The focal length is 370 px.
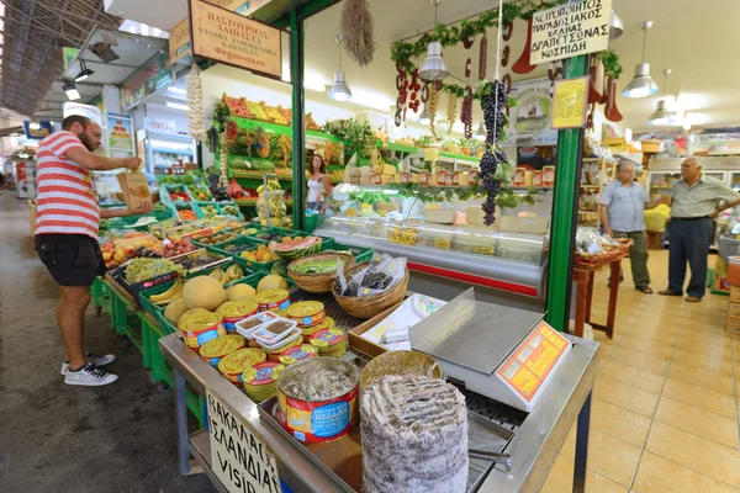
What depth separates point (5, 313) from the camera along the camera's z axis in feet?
14.0

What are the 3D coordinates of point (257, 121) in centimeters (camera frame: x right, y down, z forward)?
(-205, -227, 666)

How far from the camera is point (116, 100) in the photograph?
10.2 meters

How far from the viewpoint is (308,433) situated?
0.86 metres

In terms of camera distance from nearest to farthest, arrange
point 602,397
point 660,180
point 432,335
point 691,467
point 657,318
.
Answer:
point 432,335, point 691,467, point 602,397, point 657,318, point 660,180

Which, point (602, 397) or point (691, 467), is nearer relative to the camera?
point (691, 467)

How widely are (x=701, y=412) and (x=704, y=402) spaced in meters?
0.18

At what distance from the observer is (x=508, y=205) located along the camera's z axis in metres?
3.04

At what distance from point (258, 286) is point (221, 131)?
509 cm

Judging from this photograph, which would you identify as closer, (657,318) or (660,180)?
(657,318)

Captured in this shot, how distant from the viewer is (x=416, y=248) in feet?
10.1

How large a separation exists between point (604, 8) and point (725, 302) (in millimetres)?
5144

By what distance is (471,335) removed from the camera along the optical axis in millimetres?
1116

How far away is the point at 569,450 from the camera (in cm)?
223

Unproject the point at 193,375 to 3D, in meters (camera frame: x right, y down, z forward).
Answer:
(-0.58, 0.42, 1.21)

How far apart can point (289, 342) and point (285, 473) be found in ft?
1.67

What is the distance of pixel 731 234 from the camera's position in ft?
15.3

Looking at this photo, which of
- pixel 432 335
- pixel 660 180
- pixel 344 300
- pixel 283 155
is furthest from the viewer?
pixel 660 180

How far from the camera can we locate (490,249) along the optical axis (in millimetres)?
2742

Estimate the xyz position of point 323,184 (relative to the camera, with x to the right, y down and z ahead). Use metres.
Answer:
(-0.67, -0.90, 5.31)

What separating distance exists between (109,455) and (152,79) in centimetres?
827

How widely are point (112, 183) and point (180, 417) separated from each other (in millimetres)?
5629

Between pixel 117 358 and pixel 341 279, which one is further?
pixel 117 358
